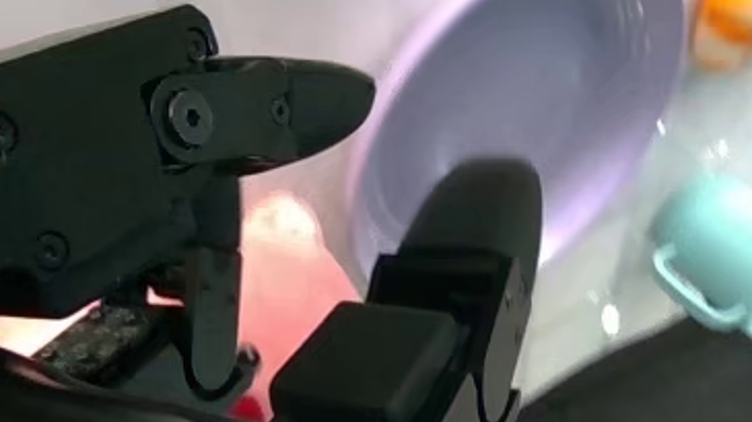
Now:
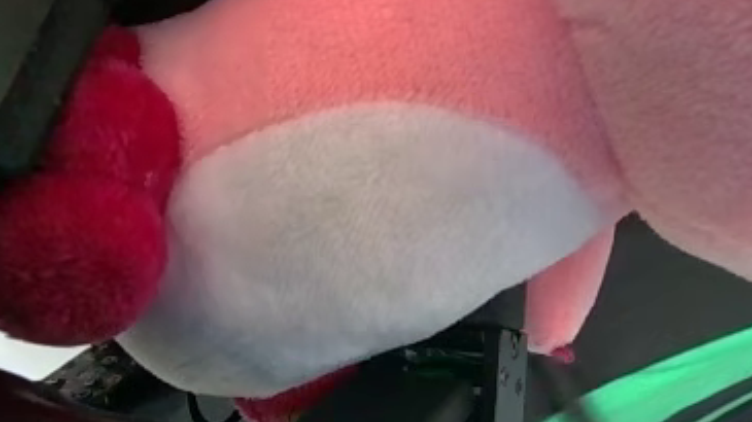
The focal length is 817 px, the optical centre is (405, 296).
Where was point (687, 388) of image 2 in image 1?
out of view
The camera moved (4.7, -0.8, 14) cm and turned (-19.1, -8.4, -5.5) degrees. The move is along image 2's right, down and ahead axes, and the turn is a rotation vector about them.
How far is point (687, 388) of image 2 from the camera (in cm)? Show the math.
Same point in image 1: out of view, so can't triangulate
Estimated depth ≈ 82.8 cm
